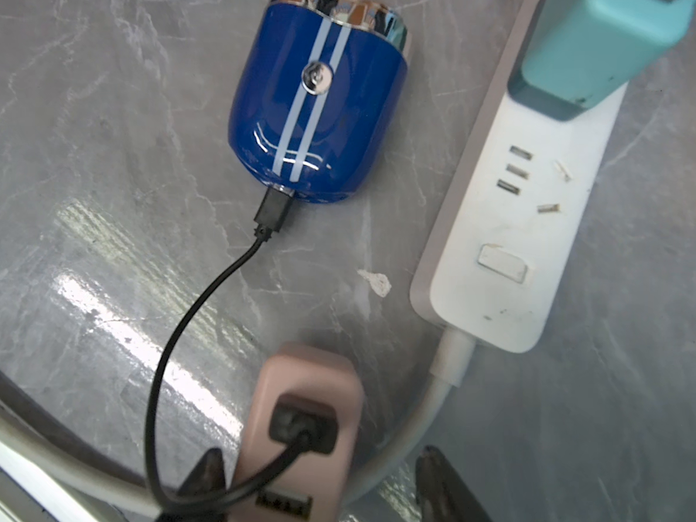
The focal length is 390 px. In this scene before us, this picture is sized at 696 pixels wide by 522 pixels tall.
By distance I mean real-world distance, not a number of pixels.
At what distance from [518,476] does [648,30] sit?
142 millimetres

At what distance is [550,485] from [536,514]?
0.037 feet

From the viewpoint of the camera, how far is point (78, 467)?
0.452 ft

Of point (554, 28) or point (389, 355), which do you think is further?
point (389, 355)

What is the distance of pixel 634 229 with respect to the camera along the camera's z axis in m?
0.170

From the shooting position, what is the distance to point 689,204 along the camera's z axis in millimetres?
173

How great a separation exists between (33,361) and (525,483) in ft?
0.631

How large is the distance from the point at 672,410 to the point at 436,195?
0.395ft

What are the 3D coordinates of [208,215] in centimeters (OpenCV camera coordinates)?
(-5.7, -1.7, 15.4)

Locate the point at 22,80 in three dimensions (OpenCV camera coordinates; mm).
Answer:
(-135, -70, 151)

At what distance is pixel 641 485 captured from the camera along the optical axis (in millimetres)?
162

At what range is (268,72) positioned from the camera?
0.130 meters

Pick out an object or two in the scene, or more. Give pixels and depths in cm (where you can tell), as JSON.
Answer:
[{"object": "black cable", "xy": [173, 341]}, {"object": "white power strip", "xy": [502, 218], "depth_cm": 13.9}, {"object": "blue electric shaver", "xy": [317, 96], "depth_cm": 12.9}, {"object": "pink USB adapter", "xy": [319, 478], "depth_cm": 9.6}, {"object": "teal adapter", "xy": [607, 23], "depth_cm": 10.0}]

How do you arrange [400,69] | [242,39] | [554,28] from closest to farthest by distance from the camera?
1. [554,28]
2. [400,69]
3. [242,39]

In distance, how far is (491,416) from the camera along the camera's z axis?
0.521ft

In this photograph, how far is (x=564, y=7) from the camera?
0.362 ft

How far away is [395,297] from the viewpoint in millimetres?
159

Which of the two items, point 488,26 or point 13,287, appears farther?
point 488,26
